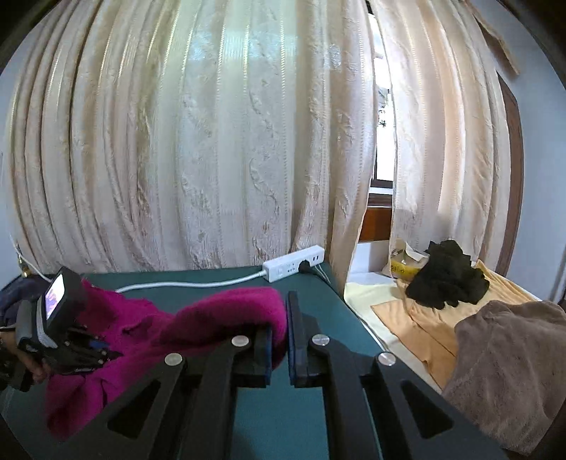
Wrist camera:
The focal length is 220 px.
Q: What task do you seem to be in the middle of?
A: Handling or folding clothes
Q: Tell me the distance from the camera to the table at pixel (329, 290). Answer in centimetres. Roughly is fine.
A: roughly 46 centimeters
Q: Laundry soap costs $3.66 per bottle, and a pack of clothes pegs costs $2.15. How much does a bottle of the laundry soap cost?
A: $3.66
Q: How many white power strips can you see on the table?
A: One
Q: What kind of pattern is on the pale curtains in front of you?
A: A swirling, vine-like pattern
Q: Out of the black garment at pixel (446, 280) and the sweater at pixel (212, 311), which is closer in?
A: the sweater
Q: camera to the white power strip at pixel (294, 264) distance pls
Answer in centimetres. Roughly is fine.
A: roughly 53 centimeters
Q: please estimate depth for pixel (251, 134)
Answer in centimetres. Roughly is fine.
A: roughly 43 centimeters
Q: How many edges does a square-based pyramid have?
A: Eight
